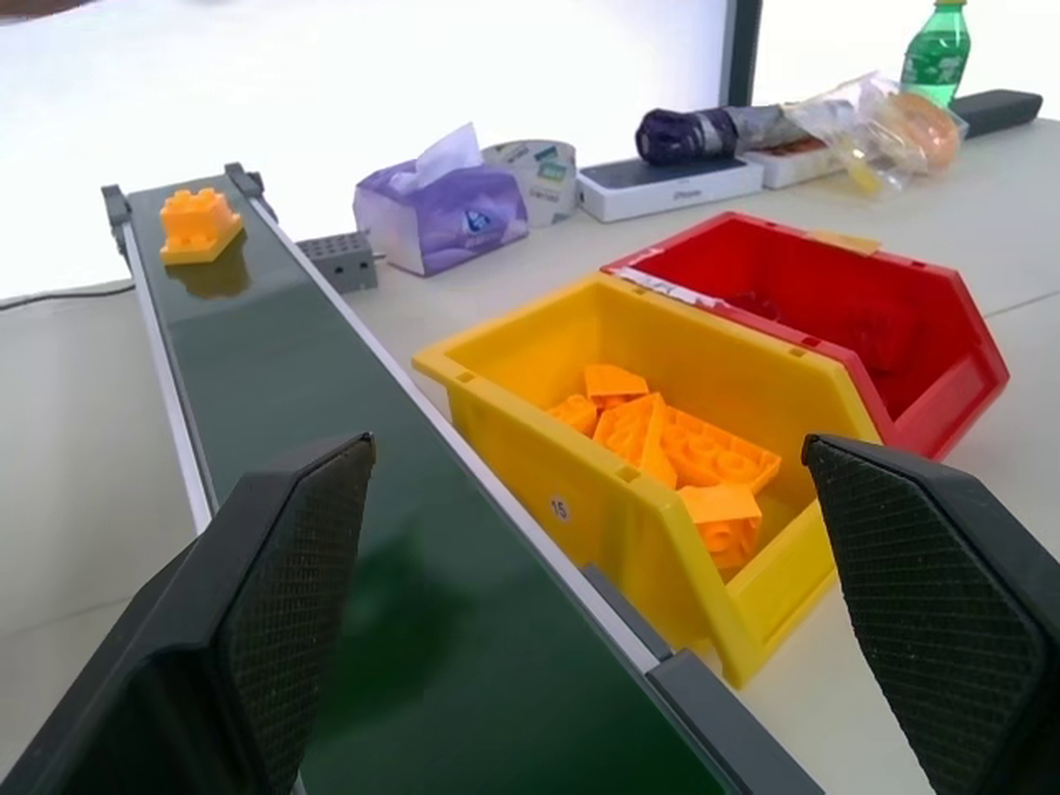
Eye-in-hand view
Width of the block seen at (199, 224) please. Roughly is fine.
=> About 0.05 meters across.
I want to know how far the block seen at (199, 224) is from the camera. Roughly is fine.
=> Looks like 0.43 meters.
